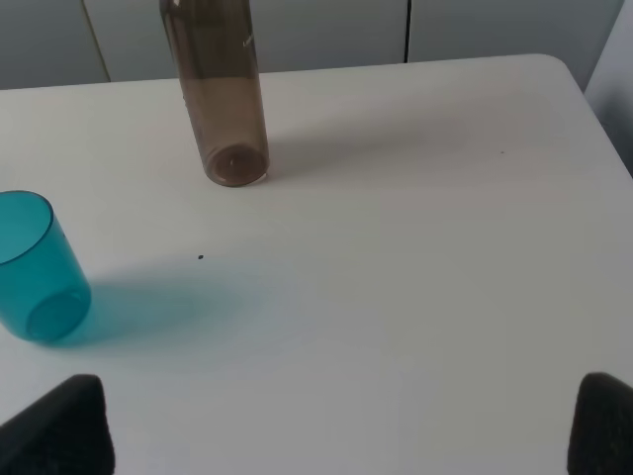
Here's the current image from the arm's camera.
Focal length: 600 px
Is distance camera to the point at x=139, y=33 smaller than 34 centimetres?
no
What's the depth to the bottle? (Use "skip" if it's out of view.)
approx. 45.4 centimetres
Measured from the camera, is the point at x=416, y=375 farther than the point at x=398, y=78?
no
